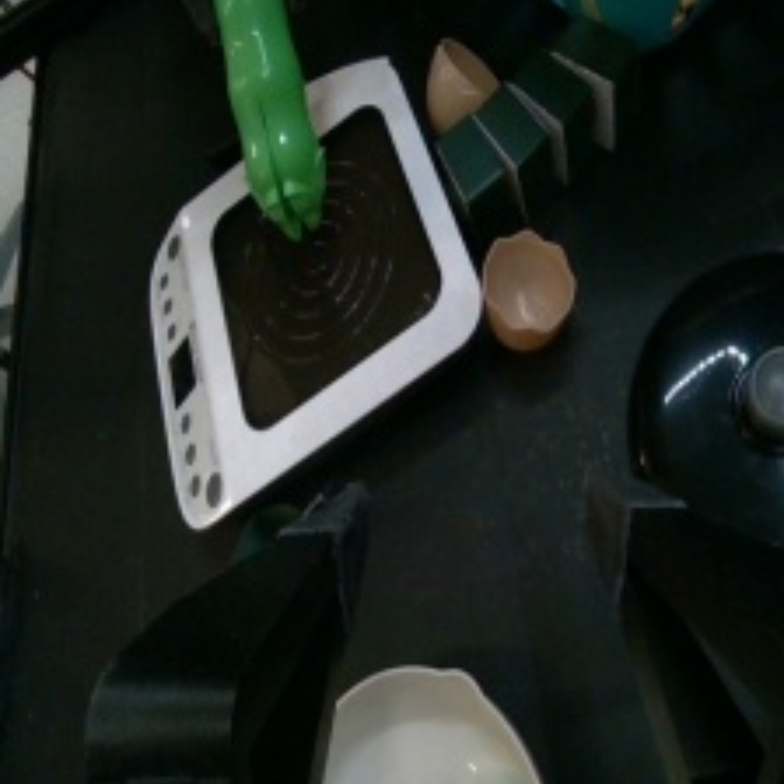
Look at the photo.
To pick up the small brown cup, how wide is it across? Give it in cm. Just the number.
4.2
If you measured straight from the black bench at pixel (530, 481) to the small brown cup at pixel (530, 288) with a ruler, what would you get? Give it in cm. Just the number.
6.9
Farther one, the small brown cup or the black pot lid?
small brown cup
What depth does the camera see the white kitchen scale at? Give it in cm. Just the number.
28.7
